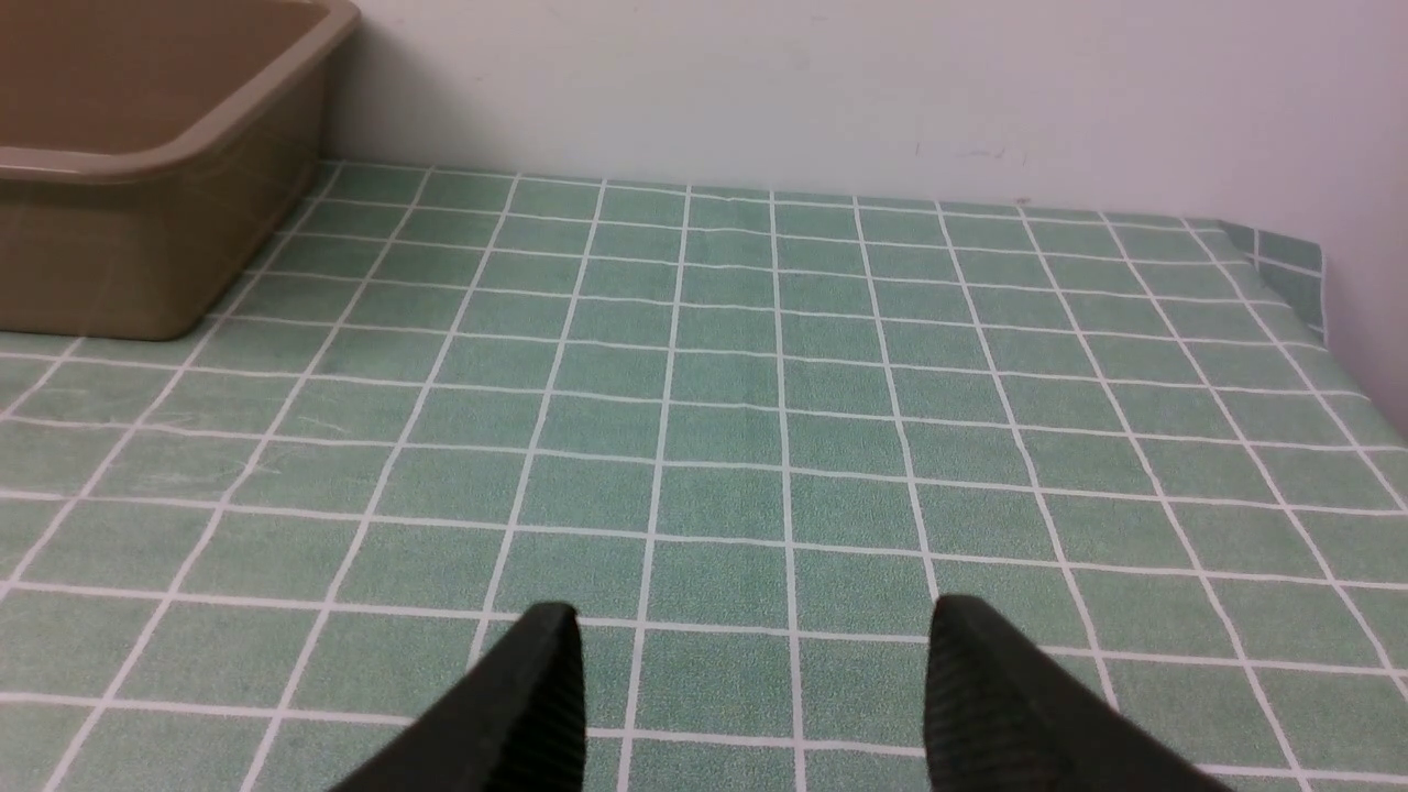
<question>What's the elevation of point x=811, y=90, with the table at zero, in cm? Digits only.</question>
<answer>5.8</answer>
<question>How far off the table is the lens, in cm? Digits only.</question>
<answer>24.1</answer>
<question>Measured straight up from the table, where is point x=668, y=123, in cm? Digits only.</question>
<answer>3.4</answer>
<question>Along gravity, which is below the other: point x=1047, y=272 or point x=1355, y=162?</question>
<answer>point x=1047, y=272</answer>
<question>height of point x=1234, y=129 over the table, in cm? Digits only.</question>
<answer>5.2</answer>
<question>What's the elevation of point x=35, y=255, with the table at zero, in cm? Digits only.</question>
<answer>4.7</answer>
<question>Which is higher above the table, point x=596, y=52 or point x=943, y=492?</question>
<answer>point x=596, y=52</answer>
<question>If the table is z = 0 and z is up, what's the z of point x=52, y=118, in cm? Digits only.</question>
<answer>2.7</answer>
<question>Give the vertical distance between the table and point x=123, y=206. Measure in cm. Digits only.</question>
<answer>7.3</answer>
